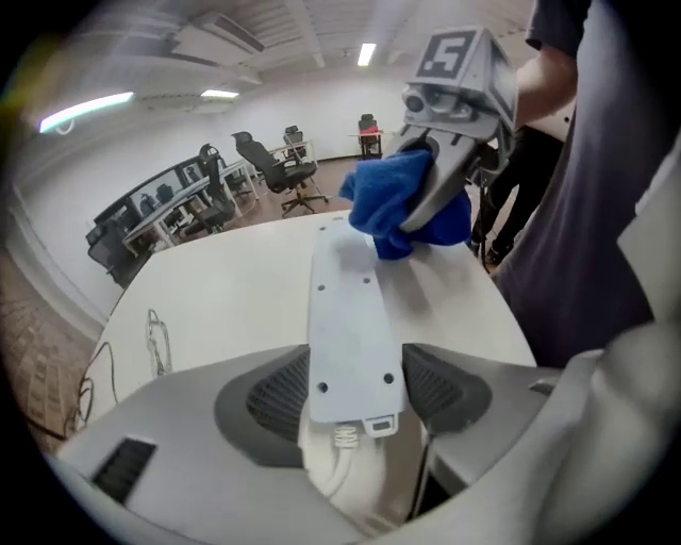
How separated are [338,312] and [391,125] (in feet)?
16.569

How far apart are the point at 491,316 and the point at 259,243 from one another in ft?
1.074

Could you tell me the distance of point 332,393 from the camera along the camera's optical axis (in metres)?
0.076

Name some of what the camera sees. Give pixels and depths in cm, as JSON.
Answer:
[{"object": "cloth", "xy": [383, 197], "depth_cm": 11.6}, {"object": "strip", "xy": [352, 318], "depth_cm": 10.3}]

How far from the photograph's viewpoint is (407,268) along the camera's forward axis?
176 millimetres

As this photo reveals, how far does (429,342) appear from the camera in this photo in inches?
4.68

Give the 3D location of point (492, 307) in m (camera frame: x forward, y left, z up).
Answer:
(0.130, -0.139, -0.042)

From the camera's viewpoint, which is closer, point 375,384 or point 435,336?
point 375,384

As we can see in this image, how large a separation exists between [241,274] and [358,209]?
0.185 metres

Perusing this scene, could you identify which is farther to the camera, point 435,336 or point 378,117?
point 378,117

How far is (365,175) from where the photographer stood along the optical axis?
0.377ft

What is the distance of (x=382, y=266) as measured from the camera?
0.599 ft

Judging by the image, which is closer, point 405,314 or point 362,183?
point 362,183

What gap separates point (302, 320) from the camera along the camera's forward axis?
0.143 m

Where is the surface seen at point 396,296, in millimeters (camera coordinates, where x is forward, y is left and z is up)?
(154, -41, -31)

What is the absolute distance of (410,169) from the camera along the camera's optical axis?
11.2cm

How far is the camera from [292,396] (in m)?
0.069

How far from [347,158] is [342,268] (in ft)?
16.150
